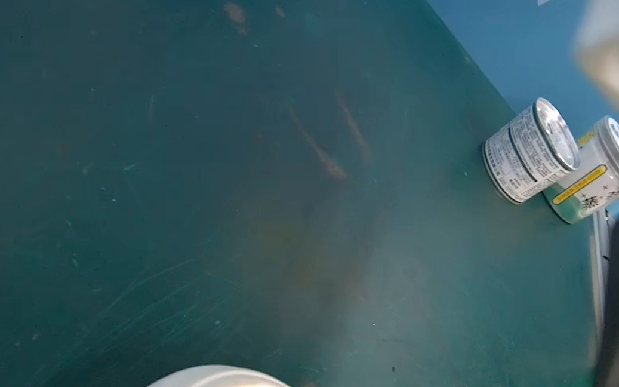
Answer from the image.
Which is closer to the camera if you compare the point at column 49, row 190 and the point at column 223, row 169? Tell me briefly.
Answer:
The closer one is the point at column 49, row 190.
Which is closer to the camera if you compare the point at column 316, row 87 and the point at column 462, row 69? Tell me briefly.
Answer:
The closer one is the point at column 316, row 87.
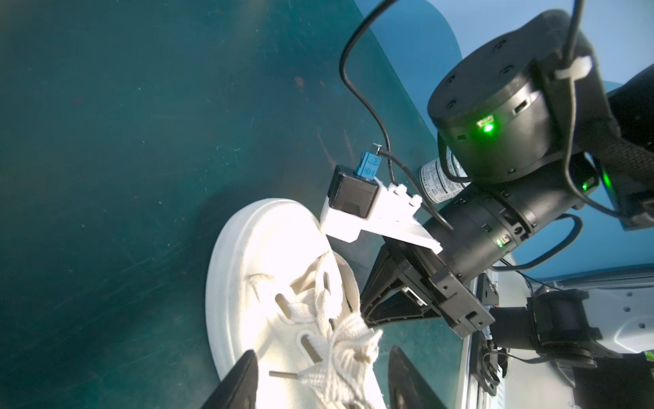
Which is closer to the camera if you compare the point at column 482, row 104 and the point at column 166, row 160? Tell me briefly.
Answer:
The closer one is the point at column 482, row 104.
